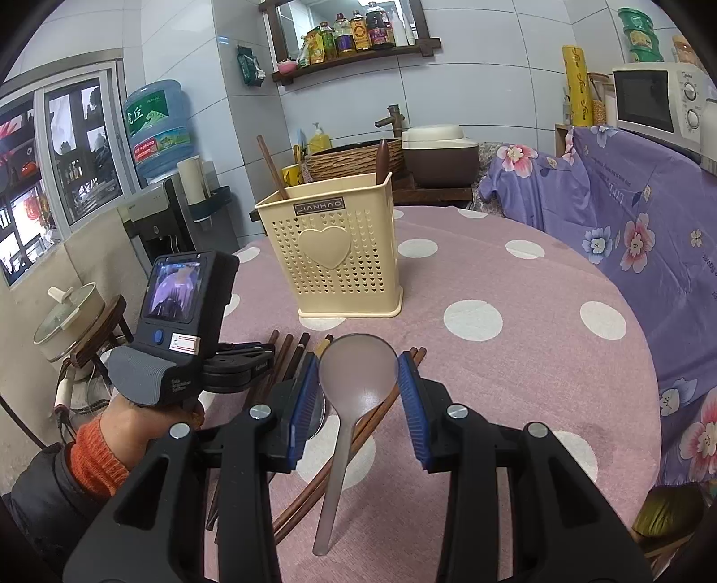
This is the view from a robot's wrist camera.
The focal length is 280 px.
distance from camera to the point at (356,168) (millimetres) ... 823
more remote of the point at (364,54) and the point at (169,256) ... point at (364,54)
depth of the point at (503,119) (millimetres) ... 915
the point at (493,375) depth (millimetres) ... 223
the point at (362,89) vs the point at (372,218) nearer camera ... point at (372,218)
Euclidean the point at (372,218)–the point at (169,256) (millimetres) ... 187
